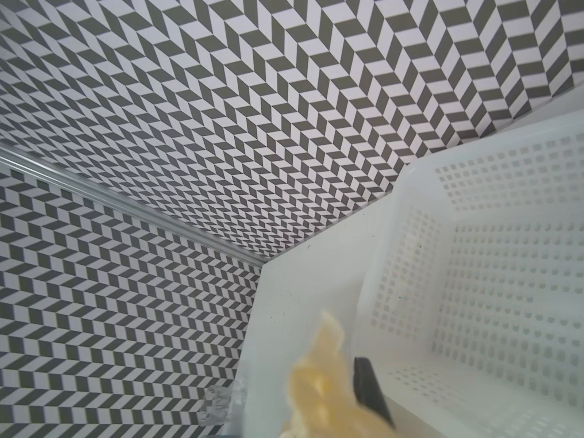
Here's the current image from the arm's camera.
Distance of the surface at (294, 226) from the lens? Use centimetres. Digits only.
71.3
Using depth, how far is the surface at (435, 360) from the surface at (565, 230)? Use centimetres. Digits only.
19.6
Range to the surface at (449, 158)? Use centimetres. Digits only.
27.7
Tell which is farther away: the surface at (421, 410) or the surface at (396, 276).
surface at (396, 276)
What's the distance between the surface at (421, 410) and the surface at (407, 348)? Use centimetres. Digits only.
9.6
